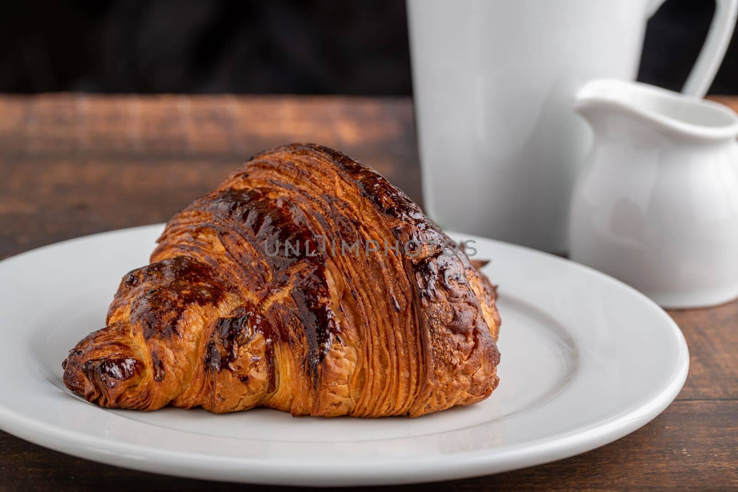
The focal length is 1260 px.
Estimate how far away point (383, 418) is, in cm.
36.7
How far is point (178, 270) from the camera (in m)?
0.392
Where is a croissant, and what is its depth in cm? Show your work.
Position in the image: (298, 303)
Edges: (71, 350), (493, 288)
Span in the image = sqrt((493 - 71)^2 + (350 - 288)^2) = 427 px
Real span: about 12.5 cm
Distance from the camera = focal length * real span / span in the image = 1260 * 12.5 / 427 = 36.9 cm
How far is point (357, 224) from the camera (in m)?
0.374
